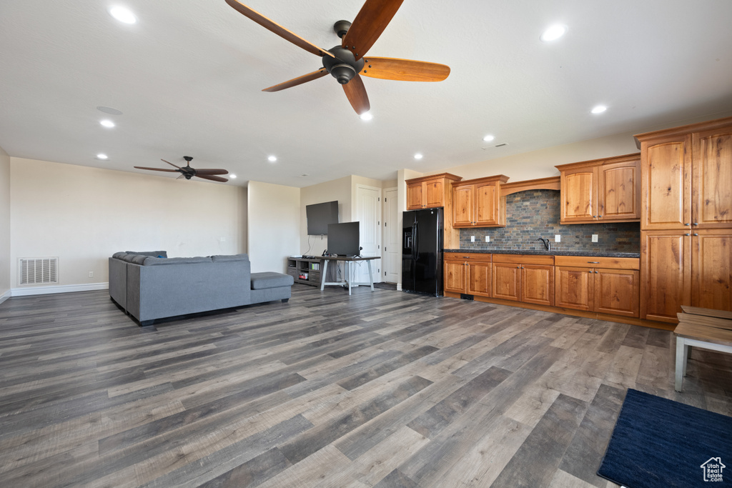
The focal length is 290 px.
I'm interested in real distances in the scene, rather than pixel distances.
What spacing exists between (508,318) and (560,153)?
2.88 meters

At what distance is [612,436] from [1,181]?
8.66 meters

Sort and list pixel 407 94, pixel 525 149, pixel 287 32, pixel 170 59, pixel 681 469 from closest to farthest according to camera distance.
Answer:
pixel 681 469
pixel 287 32
pixel 170 59
pixel 407 94
pixel 525 149

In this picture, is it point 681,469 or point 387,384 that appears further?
point 387,384

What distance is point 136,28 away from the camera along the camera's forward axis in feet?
7.26

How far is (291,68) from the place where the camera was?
2.78m

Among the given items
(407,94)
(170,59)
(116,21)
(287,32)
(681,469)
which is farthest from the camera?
(407,94)

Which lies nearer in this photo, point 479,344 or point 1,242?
point 479,344

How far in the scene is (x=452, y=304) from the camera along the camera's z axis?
4938 mm

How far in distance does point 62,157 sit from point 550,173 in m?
8.93

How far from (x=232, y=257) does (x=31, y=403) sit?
259 centimetres

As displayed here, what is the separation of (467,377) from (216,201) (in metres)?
7.86

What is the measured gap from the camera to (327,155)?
17.9 ft

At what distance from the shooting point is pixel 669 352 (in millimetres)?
2746

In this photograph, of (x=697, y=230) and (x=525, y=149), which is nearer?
(x=697, y=230)

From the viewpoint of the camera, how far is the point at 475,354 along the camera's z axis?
2.67 m

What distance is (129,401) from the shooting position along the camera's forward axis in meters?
1.89

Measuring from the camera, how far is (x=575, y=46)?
2.40 m

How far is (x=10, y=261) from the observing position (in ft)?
18.2

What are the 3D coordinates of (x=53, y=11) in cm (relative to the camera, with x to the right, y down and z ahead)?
(-219, -163, 204)

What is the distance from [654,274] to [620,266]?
33cm

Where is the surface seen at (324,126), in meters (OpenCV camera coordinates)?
(-0.59, -1.65, 4.09)

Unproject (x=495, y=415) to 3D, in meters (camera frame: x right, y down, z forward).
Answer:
(0.77, 1.02, 1.74)
